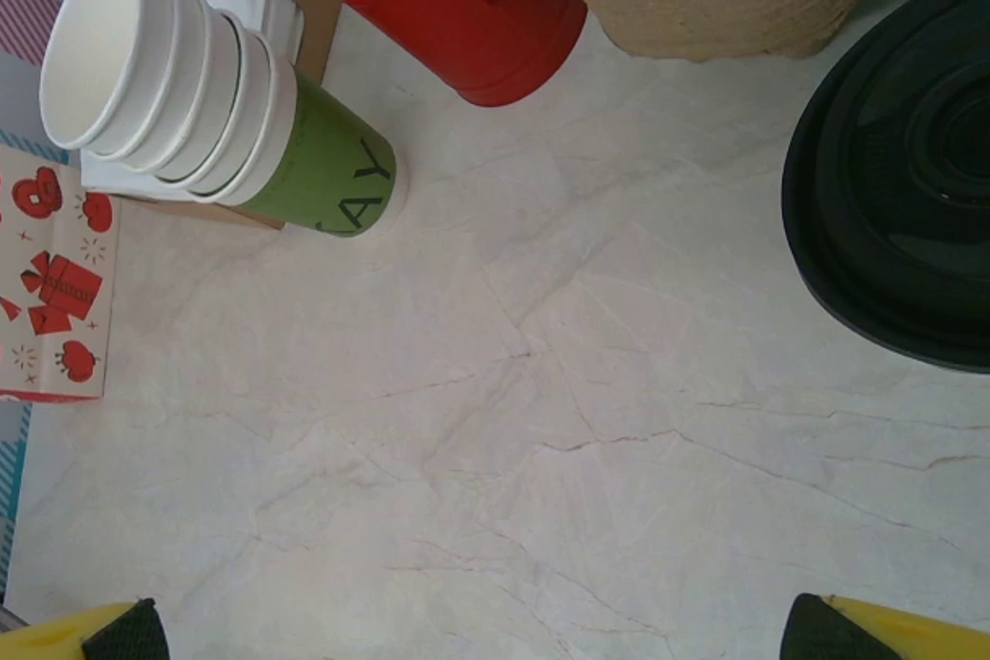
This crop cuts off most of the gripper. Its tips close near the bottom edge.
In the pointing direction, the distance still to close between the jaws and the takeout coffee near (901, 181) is 7.0 cm.
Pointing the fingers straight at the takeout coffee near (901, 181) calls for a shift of 8.9 cm right and 5.4 cm up.
